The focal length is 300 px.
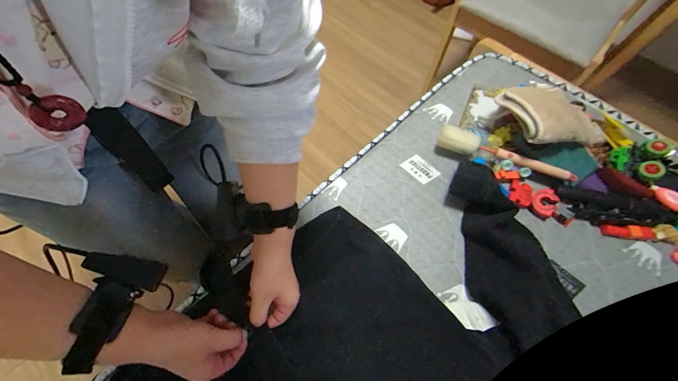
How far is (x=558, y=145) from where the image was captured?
0.583 metres

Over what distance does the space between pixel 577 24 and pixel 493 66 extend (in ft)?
1.832

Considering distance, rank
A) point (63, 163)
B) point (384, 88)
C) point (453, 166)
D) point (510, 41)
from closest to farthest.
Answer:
point (63, 163)
point (453, 166)
point (510, 41)
point (384, 88)

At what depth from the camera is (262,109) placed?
27.0 cm

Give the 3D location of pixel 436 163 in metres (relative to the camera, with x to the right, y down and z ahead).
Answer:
(0.207, -0.057, 0.629)

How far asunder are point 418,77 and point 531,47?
492 millimetres

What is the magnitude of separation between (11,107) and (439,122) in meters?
0.679

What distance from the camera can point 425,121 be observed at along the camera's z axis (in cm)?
69.1

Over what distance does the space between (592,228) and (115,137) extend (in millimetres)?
786

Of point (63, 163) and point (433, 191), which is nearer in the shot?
point (63, 163)

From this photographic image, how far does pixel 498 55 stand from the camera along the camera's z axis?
778 mm

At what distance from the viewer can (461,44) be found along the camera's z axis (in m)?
1.497

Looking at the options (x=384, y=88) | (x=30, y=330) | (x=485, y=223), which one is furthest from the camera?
(x=384, y=88)

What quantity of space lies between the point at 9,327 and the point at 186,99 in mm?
273

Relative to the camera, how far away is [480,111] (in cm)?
68.4

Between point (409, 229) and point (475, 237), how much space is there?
0.391 ft

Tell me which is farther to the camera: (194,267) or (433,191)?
(433,191)

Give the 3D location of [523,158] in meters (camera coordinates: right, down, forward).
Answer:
(0.364, -0.064, 0.587)

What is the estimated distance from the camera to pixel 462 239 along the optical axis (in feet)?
1.823

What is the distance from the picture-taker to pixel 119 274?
29.6 cm

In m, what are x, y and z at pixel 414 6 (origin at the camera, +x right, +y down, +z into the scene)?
(0.429, -1.045, 1.681)

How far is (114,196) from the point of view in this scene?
0.435m

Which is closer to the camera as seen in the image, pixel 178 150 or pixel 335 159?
pixel 178 150
